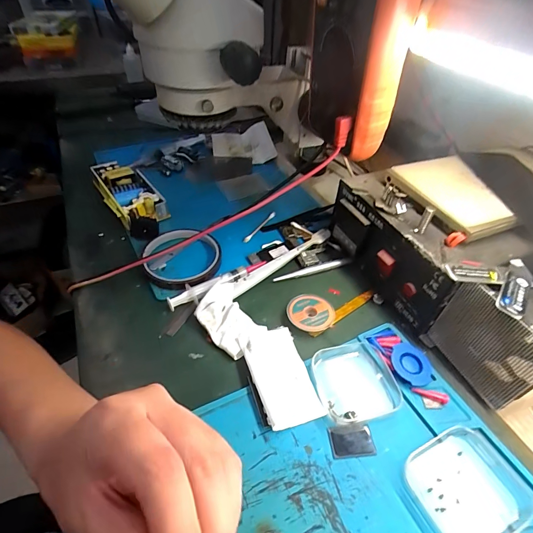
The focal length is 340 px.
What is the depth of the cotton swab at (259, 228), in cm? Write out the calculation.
Edges: (243, 242), (275, 212)
Physical size ≈ 5.6 cm
Apparent size = sqrt((275 - 243)^2 + (242 - 212)^2) = 44 px
Depth = focal length * physical size / apparent size = 340 * 5.6 / 44 = 43.3 cm
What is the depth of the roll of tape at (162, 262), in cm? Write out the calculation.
Edges: (141, 257), (221, 257)
Physical size ≈ 8.8 cm
Apparent size = 221 - 141 = 80 px
Depth = focal length * physical size / apparent size = 340 * 8.8 / 80 = 37.4 cm
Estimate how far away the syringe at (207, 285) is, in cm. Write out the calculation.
Edges: (167, 305), (266, 262)
Physical size ≈ 11.1 cm
Apparent size = sqrt((266 - 167)^2 + (305 - 262)^2) = 108 px
Depth = focal length * physical size / apparent size = 340 * 11.1 / 108 = 34.9 cm
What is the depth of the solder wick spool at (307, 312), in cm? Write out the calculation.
Edges: (286, 314), (335, 314)
Physical size ≈ 4.8 cm
Apparent size = 335 - 286 = 49 px
Depth = focal length * physical size / apparent size = 340 * 4.8 / 49 = 33.3 cm
